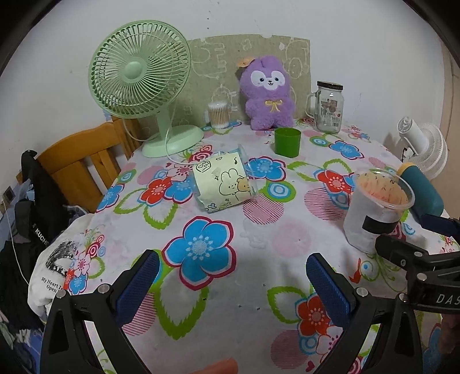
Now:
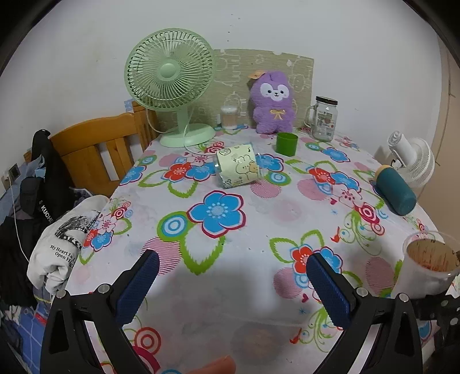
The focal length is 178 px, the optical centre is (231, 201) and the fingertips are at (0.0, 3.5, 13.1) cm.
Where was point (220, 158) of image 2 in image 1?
[197, 176]
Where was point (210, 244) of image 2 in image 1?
[190, 298]
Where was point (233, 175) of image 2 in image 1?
[217, 198]
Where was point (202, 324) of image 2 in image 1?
out of view
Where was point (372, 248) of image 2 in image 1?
[397, 282]
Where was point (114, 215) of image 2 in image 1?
[88, 253]
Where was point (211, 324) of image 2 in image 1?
out of view
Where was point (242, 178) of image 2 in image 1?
[229, 200]
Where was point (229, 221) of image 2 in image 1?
[214, 264]
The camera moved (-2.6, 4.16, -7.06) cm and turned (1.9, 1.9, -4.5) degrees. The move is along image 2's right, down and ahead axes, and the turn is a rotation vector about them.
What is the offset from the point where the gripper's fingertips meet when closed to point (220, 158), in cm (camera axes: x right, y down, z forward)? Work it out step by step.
Same point in image 1: (197, 176)
Lens distortion: small
With the camera's turn undone = (197, 176) rotated by (-1.9, -1.9, 4.5) degrees = (193, 179)
Parallax in x = 193 - 220 = -27 px
Pixels from centre = 193 - 231 = -38 px
Depth = (focal length · move right - pixels from centre · move ahead) / parallax = (178 · (-2.6) - (-38) · (-7.06)) / (-27) = (-462.8 - 268.28) / (-27) = -731.08 / (-27) = 27.1 cm
Right of the camera ≈ -1.8 cm
Down from the camera ≈ -6.7 cm
From the fingertips = (right, down, depth) - fingertips = (-1.8, -6.7, 27.1) - (0.0, 3.5, 13.1) = (-1.8, -10.2, 14.0) cm
Would the fingertips close on that exact spot? no
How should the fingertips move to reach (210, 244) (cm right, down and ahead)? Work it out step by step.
Same point in image 1: (190, 298)
Lens distortion: too large to triangulate
Depth by eye ≈ 21.5 cm
Right of the camera = (x - centre x) · depth / focal length = (210 - 231) · 21.5 / 178 = -2.5 cm
Down from the camera = (y - centre y) · depth / focal length = (244 - 201) · 21.5 / 178 = 5.2 cm
From the fingertips = (right, down, depth) - fingertips = (-2.5, 5.2, 21.5) - (0.0, 3.5, 13.1) = (-2.5, 1.7, 8.4) cm
Would the fingertips close on that exact spot? no
